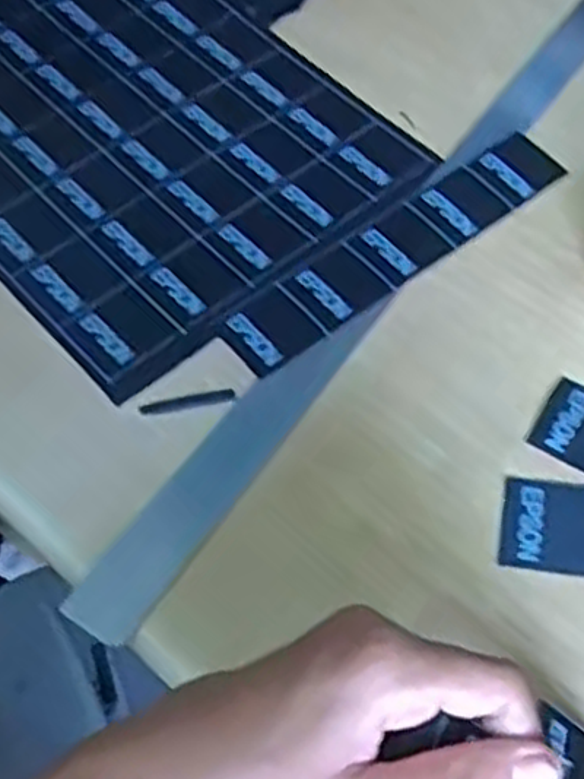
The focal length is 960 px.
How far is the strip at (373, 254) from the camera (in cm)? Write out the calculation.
Endpoints: (235, 354), (543, 152)
True size ≈ 17.9 cm
Apparent size = √((543 − 235)² + (354 − 152)²) = 368 px
Distance from the camera = focal length × true size / apparent size = 960 × 17.9 / 368 = 46.7 cm
